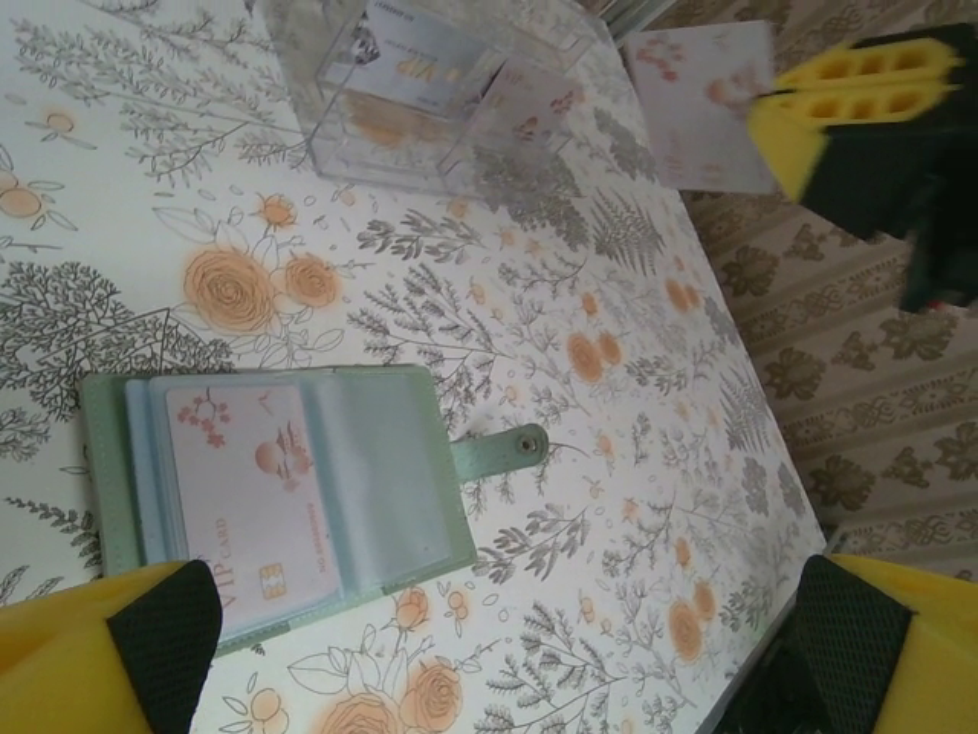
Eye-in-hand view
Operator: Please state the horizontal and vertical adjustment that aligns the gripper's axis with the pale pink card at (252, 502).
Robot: You'd move 95 millimetres to the left and 74 millimetres down.
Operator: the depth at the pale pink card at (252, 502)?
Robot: Approximately 228 millimetres.
